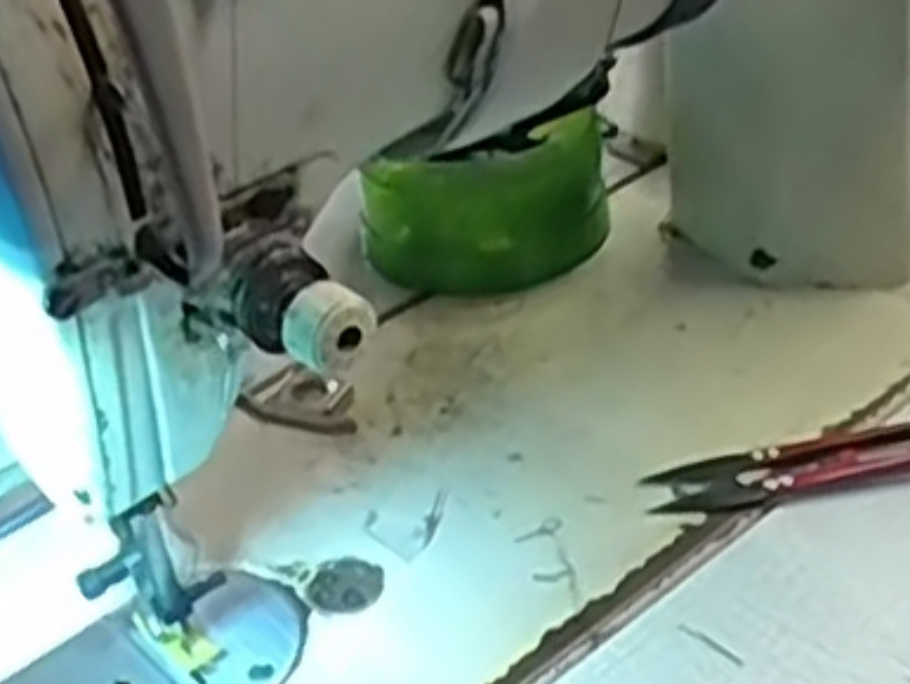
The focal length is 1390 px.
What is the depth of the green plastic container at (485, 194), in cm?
55.0
